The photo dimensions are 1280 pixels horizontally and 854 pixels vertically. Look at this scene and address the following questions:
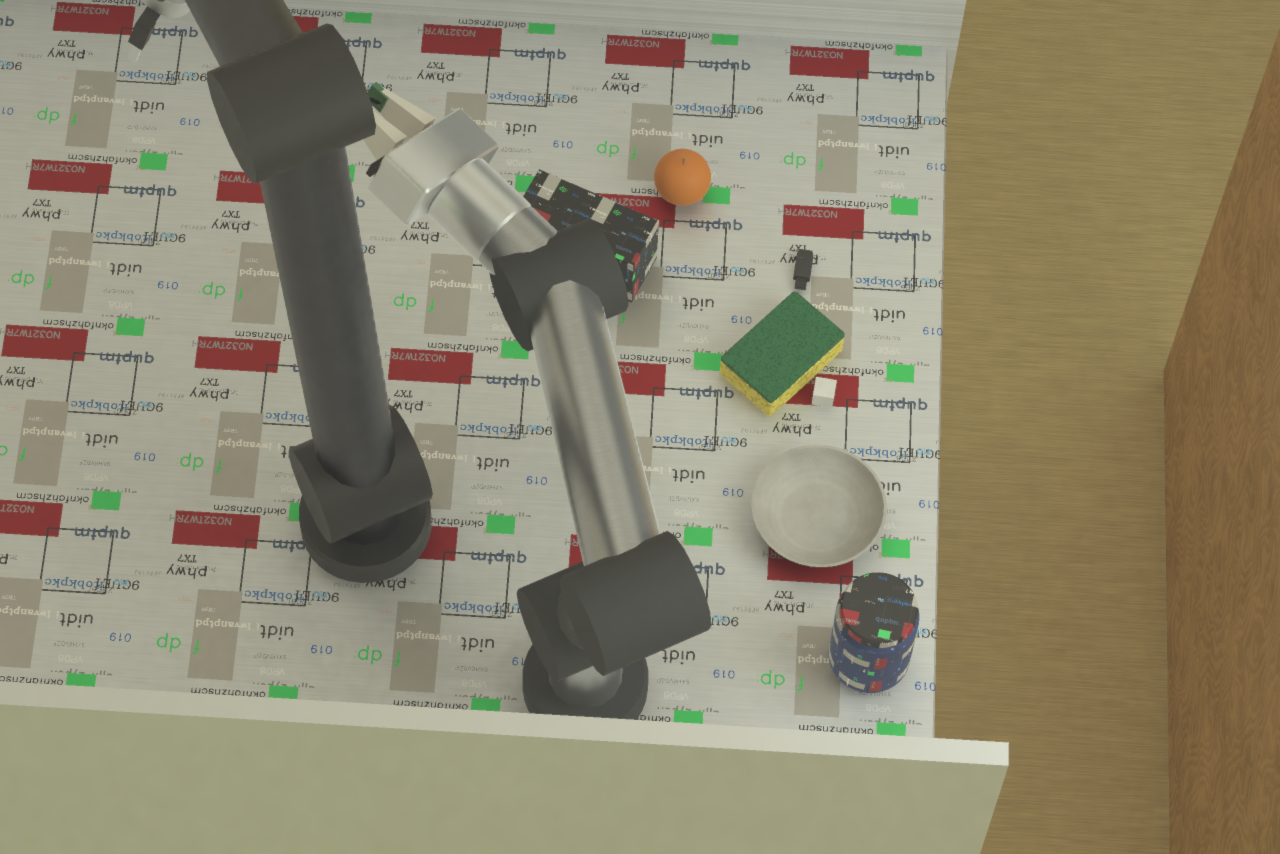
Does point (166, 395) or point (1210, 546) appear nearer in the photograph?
point (166, 395)

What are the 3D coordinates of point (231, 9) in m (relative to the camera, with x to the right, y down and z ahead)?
(-0.351, -0.359, 2.979)

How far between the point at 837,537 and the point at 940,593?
0.826 meters

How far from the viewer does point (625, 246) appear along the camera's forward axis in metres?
3.557

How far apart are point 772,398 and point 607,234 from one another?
0.241 metres

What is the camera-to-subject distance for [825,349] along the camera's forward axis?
355.7cm

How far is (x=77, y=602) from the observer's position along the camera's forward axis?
345.2 centimetres

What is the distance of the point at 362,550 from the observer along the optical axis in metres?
3.446

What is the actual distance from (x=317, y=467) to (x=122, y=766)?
0.505 m

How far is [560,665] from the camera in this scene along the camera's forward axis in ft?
10.557

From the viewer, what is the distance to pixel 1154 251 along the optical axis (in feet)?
14.847

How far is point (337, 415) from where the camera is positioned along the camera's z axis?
10.606ft

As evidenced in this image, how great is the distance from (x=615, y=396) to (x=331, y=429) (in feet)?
0.959

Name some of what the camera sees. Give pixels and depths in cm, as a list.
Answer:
- bowl (819, 505): 351.3 cm
- block (824, 392): 355.2 cm

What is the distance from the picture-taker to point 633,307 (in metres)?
3.616

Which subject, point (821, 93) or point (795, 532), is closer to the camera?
point (795, 532)

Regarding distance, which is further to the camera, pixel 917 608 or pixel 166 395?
pixel 166 395

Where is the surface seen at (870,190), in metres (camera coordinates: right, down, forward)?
(0.245, -0.252, 3.685)
